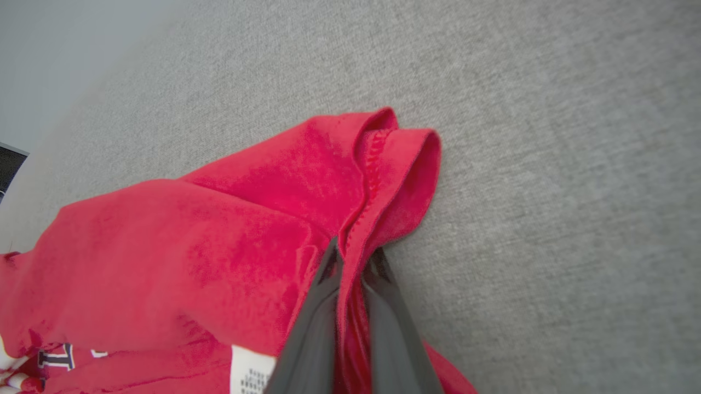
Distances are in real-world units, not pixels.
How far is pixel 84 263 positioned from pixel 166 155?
0.074m

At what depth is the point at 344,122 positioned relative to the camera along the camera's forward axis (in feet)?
0.301

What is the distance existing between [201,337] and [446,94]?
12.8 centimetres

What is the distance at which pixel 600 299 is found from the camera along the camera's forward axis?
66mm

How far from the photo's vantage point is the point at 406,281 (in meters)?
0.086

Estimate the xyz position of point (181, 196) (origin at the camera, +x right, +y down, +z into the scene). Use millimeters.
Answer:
(-75, -10, 119)

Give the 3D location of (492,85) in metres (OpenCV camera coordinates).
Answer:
(0.047, -0.044, 0.088)

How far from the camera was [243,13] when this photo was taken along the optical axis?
0.560 feet

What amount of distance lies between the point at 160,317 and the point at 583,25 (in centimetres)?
17.8

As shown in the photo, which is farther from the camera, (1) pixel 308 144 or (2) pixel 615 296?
(1) pixel 308 144

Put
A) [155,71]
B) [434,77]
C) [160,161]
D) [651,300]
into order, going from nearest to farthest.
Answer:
[651,300]
[434,77]
[160,161]
[155,71]

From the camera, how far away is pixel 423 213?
0.089 m

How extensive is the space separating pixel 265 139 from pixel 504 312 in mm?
115

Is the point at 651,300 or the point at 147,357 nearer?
the point at 651,300

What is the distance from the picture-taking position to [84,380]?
0.125 m

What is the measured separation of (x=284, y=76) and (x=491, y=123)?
0.098 metres

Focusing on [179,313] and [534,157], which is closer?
[534,157]

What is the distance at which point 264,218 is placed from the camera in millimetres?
103

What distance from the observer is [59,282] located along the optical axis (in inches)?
5.85

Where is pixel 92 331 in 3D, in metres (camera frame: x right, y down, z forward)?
(-0.122, 0.053, 0.123)

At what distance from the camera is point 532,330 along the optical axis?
0.070 m

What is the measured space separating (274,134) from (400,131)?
0.065m

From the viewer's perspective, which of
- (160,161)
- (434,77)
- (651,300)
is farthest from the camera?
(160,161)
